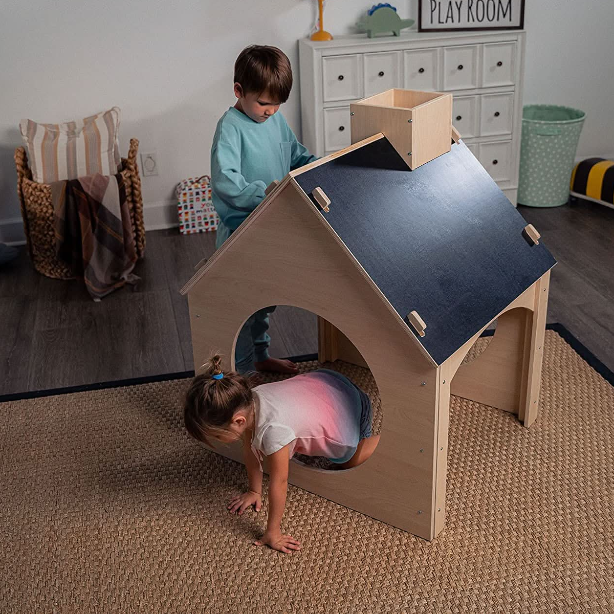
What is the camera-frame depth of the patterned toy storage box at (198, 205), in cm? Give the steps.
Edges: (191, 177), (198, 233)
True size parallel to the image plane ≈ 26.9 cm
Size in the image = √((198 - 191)² + (233 - 177)²) = 56 px
Focal length ≈ 760 px
Depth = focal length · true size / size in the image = 760 · 26.9 / 56 = 365.1 cm
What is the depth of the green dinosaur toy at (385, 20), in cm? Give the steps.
Edges: (357, 22), (414, 22)
True size parallel to the image plane ≈ 25.9 cm
Size in the image = 414 - 357 = 57 px
Depth = focal length · true size / size in the image = 760 · 25.9 / 57 = 345.3 cm
